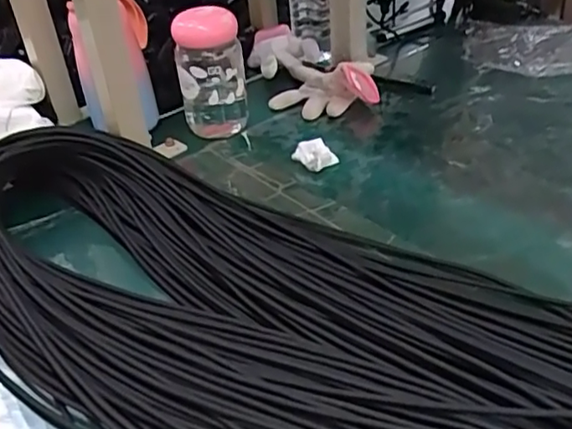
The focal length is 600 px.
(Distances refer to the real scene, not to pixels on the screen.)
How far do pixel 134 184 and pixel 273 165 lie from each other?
14.9 cm

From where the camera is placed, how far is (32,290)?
0.44m

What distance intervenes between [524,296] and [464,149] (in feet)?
0.77

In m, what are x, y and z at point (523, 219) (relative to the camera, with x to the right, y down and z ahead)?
(0.208, 0.004, 0.529)

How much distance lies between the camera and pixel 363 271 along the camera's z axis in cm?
44.6

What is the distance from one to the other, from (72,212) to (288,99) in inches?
11.58

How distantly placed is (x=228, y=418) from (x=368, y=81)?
47.2 cm

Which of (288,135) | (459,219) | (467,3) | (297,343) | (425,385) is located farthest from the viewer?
(467,3)

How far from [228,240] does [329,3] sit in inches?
17.69

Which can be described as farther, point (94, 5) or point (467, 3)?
point (467, 3)

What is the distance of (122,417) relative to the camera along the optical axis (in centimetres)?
36.1

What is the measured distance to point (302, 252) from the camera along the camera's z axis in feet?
1.51

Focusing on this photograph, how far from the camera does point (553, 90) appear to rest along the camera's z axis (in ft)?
2.43

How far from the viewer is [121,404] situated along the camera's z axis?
14.47 inches

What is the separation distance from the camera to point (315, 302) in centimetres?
41.0

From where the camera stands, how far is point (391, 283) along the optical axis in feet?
1.42

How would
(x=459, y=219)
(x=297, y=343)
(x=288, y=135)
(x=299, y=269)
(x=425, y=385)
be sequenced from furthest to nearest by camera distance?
(x=288, y=135) > (x=459, y=219) > (x=299, y=269) > (x=297, y=343) > (x=425, y=385)

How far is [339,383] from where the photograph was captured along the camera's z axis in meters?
0.35

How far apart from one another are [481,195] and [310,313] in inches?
9.79

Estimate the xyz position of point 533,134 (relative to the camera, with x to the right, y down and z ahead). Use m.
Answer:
(0.265, -0.086, 0.646)

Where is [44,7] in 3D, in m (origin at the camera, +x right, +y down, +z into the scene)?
(-0.259, -0.223, 0.639)

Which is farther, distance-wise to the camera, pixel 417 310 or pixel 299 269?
pixel 299 269

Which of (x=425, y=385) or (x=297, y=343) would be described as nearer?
(x=425, y=385)
